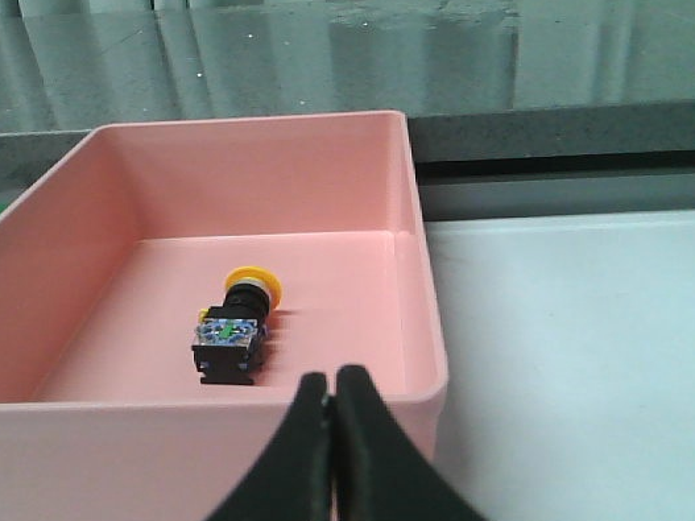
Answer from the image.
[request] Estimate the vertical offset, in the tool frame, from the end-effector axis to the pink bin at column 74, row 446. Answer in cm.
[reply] 8.3 centimeters down
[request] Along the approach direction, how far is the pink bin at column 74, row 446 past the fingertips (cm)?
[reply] Approximately 9.8 centimeters
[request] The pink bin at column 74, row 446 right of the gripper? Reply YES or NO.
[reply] NO
